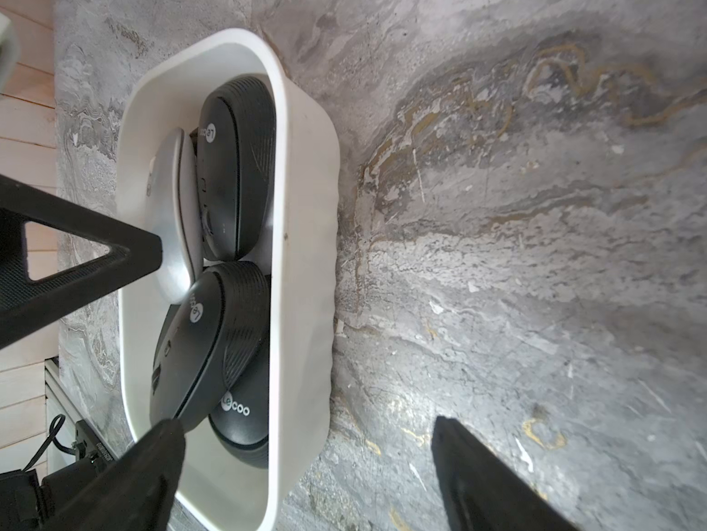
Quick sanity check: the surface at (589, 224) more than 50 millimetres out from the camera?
Yes.

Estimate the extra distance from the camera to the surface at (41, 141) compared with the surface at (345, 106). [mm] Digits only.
294

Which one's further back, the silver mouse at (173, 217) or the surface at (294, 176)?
silver mouse at (173, 217)

